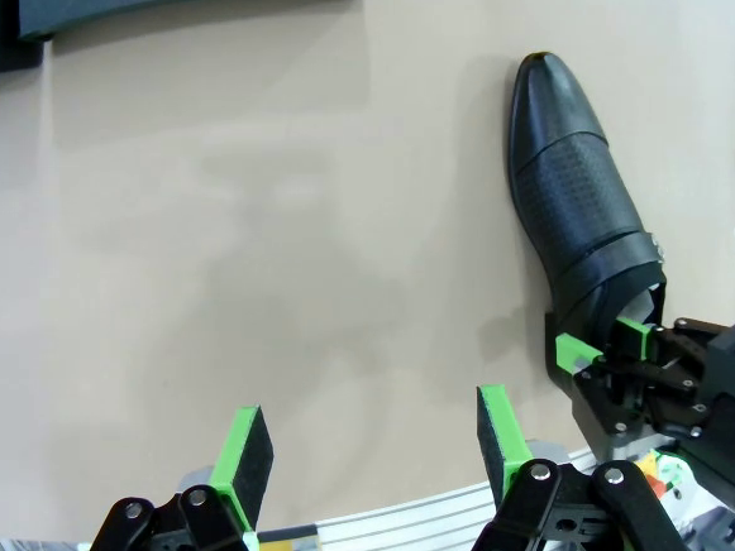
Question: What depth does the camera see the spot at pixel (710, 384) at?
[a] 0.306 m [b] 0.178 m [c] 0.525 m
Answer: [b] 0.178 m

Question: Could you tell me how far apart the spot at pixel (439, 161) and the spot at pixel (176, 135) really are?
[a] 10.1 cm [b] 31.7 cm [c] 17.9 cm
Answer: [c] 17.9 cm

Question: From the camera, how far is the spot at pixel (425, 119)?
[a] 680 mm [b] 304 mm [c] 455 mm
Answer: [b] 304 mm

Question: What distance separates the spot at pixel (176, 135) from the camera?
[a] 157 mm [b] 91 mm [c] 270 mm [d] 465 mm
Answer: [c] 270 mm

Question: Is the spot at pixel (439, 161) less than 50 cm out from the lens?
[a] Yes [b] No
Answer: [a] Yes

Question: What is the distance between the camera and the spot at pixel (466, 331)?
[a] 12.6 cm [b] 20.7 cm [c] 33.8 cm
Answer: [c] 33.8 cm

